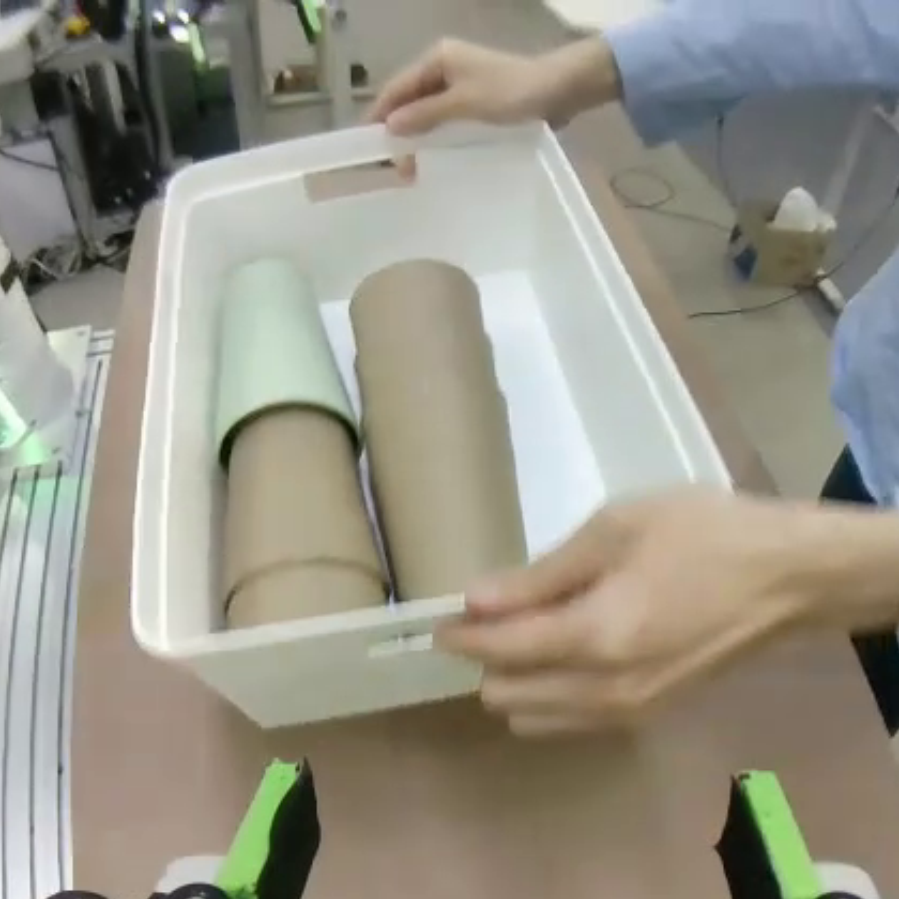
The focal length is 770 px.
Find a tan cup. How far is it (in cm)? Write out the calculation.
Pixel: (435, 418)
Edge pixels: (364, 438), (506, 416)
Apparent size = sqrt((506 - 364)^2 + (438 - 416)^2) = 144 px
Physical size ≈ 8.0 cm
Distance = focal length * physical size / apparent size = 770 * 8.0 / 144 = 42.8 cm
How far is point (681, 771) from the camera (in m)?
0.511
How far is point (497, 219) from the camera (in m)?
0.540
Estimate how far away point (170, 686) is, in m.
0.530
